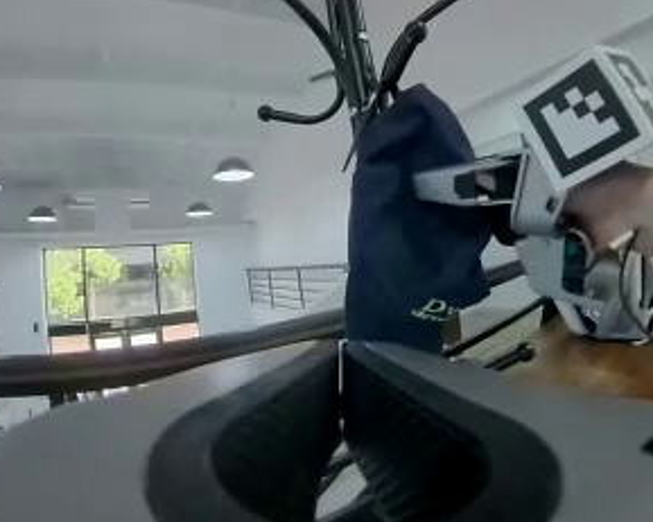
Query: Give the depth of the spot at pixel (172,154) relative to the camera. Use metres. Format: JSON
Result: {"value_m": 5.266}
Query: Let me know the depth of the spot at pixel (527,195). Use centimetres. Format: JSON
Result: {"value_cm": 20.1}
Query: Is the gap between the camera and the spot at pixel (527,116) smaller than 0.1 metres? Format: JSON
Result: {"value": false}
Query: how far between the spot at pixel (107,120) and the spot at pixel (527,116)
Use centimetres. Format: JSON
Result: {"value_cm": 522.0}
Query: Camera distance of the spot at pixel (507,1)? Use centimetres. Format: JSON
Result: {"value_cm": 208.9}
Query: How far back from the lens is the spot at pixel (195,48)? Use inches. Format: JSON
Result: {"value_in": 125.8}
